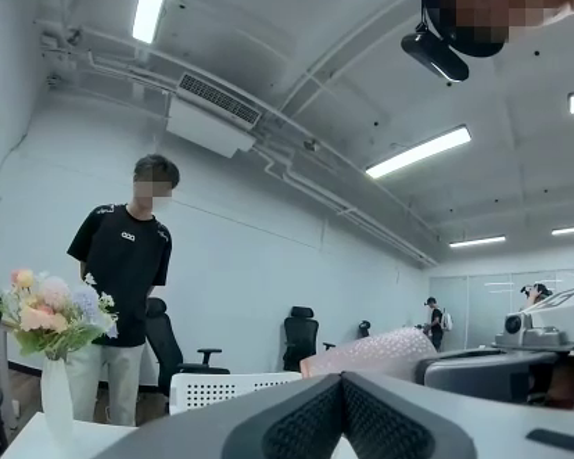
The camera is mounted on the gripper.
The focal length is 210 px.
| point (483, 160) camera range | 8.1 feet |
| est. distance point (413, 218) to point (304, 113) | 11.5 feet |
| estimated depth of point (241, 228) | 9.4 feet |
